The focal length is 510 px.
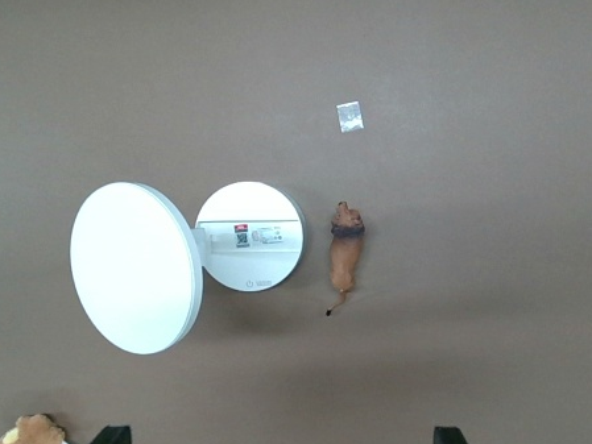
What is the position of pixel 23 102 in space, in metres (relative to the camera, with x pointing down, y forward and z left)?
(-0.138, 0.604, 0.314)

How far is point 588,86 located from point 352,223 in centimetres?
28.9

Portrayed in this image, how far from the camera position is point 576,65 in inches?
20.54

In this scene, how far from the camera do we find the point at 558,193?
53.0 cm

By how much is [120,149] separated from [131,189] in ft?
0.92

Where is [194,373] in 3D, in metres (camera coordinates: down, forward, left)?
(0.177, 0.593, 0.118)

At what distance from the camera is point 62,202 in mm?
604

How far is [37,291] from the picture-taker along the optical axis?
614 mm

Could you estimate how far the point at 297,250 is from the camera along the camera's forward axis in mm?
544

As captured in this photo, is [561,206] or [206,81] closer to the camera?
[561,206]

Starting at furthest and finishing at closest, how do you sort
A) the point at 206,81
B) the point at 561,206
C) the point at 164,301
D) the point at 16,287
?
the point at 16,287
the point at 206,81
the point at 561,206
the point at 164,301

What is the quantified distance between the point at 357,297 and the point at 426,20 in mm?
304

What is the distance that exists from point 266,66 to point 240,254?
20.7cm

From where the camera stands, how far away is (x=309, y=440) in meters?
0.58

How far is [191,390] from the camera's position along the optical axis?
59.5 centimetres

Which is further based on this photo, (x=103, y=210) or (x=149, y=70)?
(x=149, y=70)

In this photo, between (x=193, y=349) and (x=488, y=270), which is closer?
(x=488, y=270)

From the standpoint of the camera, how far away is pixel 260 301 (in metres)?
0.58

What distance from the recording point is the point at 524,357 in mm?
543

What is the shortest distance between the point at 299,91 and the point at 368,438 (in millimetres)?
396

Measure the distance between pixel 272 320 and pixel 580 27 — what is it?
452 millimetres

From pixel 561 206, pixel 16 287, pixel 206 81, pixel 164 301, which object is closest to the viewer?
pixel 164 301

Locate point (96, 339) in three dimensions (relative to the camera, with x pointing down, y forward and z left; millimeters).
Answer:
(139, 607, 236)
